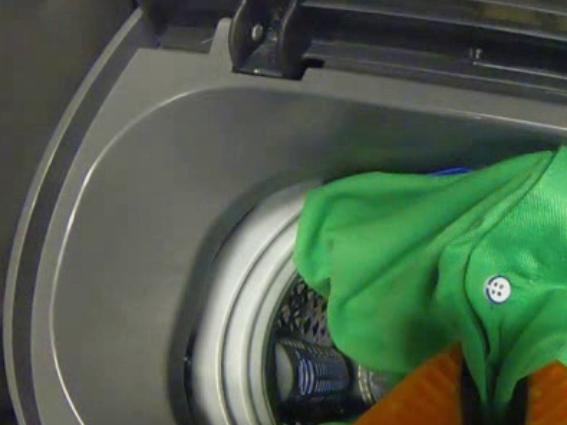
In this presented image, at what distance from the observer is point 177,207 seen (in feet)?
0.668

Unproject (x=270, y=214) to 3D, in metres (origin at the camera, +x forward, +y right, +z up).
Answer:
(0.229, -0.006, -0.001)

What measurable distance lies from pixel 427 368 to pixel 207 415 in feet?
0.432

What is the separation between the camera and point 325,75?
0.162m

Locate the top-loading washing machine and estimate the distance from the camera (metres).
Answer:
(151, 221), 0.197 metres

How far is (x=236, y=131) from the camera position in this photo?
0.614ft

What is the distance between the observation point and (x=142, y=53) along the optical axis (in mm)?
186

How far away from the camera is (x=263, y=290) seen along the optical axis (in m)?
0.229

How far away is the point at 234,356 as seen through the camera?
0.219 meters

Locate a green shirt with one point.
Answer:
(452, 257)

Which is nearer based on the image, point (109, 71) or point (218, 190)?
point (109, 71)

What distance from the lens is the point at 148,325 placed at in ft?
0.658

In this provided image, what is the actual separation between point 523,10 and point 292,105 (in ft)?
0.294

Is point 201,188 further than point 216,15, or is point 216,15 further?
point 201,188

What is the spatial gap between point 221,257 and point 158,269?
37 millimetres

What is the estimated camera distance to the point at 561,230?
11.9 cm

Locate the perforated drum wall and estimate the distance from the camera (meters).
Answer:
(303, 312), 0.223 meters

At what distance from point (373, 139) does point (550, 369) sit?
0.369ft

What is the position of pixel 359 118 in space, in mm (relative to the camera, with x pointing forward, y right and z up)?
(166, 27, 39)

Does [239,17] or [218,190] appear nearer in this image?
[239,17]
